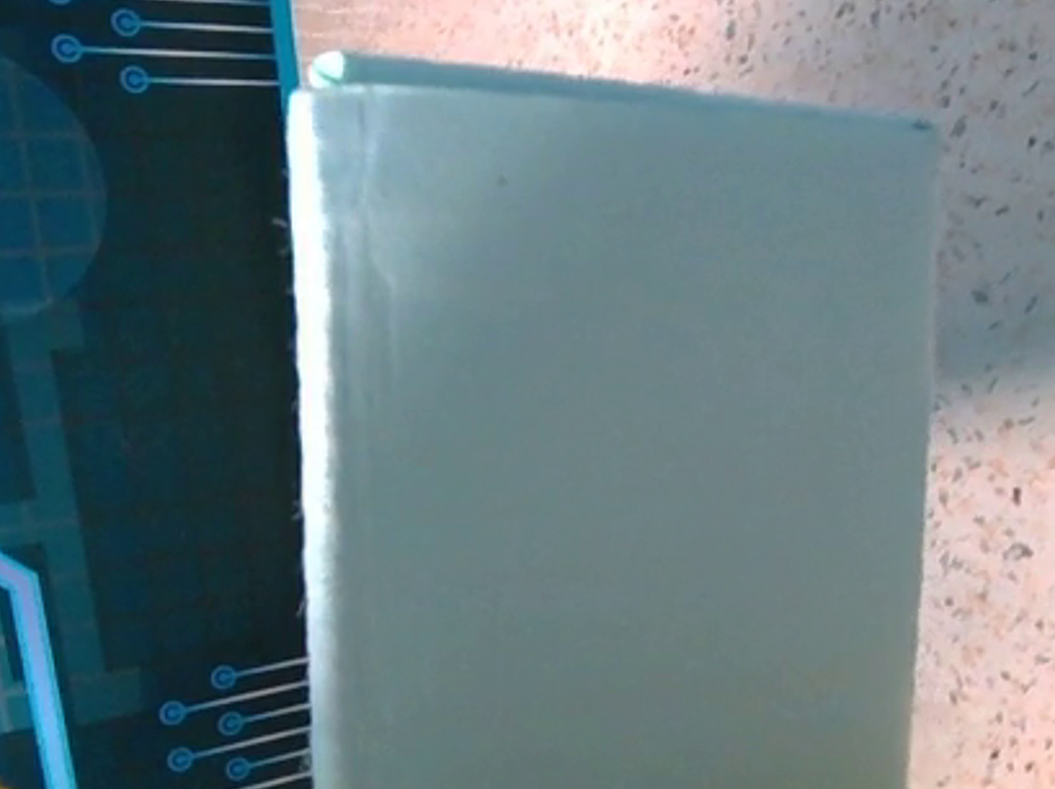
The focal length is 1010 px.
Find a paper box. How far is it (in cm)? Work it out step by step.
Pixel: (622, 540)
Endpoints: (308, 580), (919, 580)
Apparent size = 919 - 308 = 611 px
True size ≈ 3.9 cm
Depth = focal length × true size / apparent size = 1010 × 3.9 / 611 = 6.4 cm
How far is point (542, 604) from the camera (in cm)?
6.1
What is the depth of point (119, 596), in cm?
71.5
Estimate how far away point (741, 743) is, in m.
0.066
